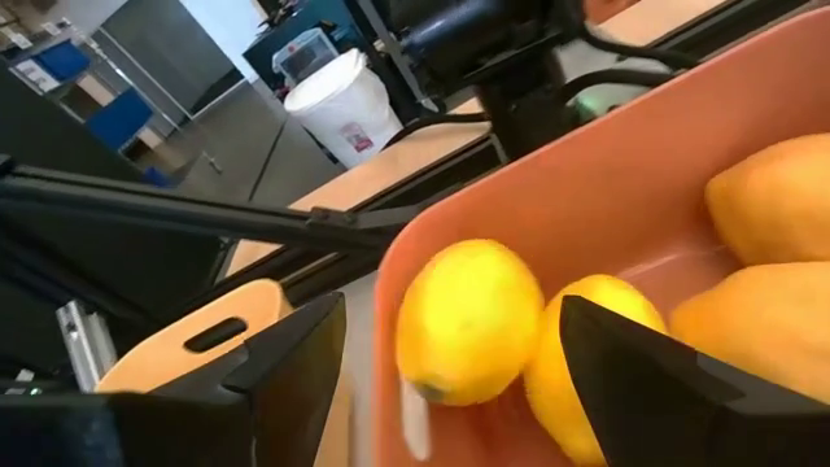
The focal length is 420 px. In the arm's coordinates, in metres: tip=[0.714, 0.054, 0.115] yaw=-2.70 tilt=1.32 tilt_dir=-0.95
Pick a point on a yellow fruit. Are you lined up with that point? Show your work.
Yellow fruit: at (467, 324)
Spot straight below the gripper: (541, 403)
Error right in the picture ≈ -0.010 m
Error up in the picture ≈ 0.017 m
Picture right, in the arm's axes = (cos(yaw), sin(yaw)) = (cos(-2.70), sin(-2.70)) = (-0.904, -0.427)
Picture up, in the arm's axes = (-sin(yaw), cos(yaw)) = (0.427, -0.904)
Move = error right · picture right + error up · picture up = -0.010 · (-0.904, -0.427) + 0.017 · (0.427, -0.904) = (0.016, -0.011) m
Goal = tip + move = (0.714, 0.054) + (0.016, -0.011) = (0.730, 0.043) m
Distance to move = √(0.016² + (-0.011)²) = 0.019 m
Lined up (within 0.02 m)? 0.019 < 0.02, so yes
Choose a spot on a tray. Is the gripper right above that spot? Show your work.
Tray: at (545, 169)
Spot straight below the gripper: (541, 403)
Error right in the picture ≈ 0.033 m
Error up in the picture ≈ 0.079 m
Picture right, in the arm's axes = (cos(yaw), sin(yaw)) = (cos(-2.70), sin(-2.70)) = (-0.904, -0.427)
Picture up, in the arm's axes = (-sin(yaw), cos(yaw)) = (0.427, -0.904)
Move = error right · picture right + error up · picture up = 0.033 · (-0.904, -0.427) + 0.079 · (0.427, -0.904) = (0.004, -0.086) m
Goal = tip + move = (0.714, 0.054) + (0.004, -0.086) = (0.718, -0.032) m
Distance to move = √(0.004² + (-0.086)²) = 0.086 m
Lined up (within 0.02 m)? 0.086 ≥ 0.02, so no
